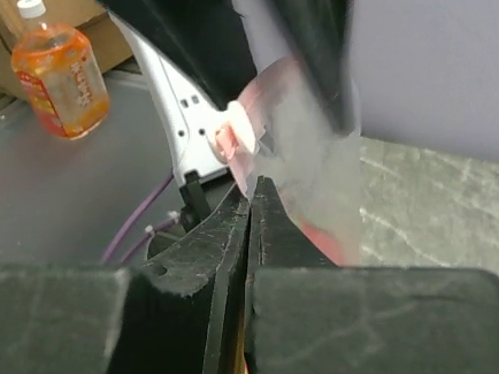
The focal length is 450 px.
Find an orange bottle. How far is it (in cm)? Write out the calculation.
Pixel: (53, 61)
Edges: (20, 83), (91, 47)
Span in pixels = sqrt((91 - 20)^2 + (83 - 47)^2) = 80 px
Real span: about 10.7 cm
Depth = focal length * real span / span in pixels = 450 * 10.7 / 80 = 60.2 cm
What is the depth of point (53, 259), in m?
0.52
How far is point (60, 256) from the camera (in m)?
0.53
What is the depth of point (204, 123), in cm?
40.4
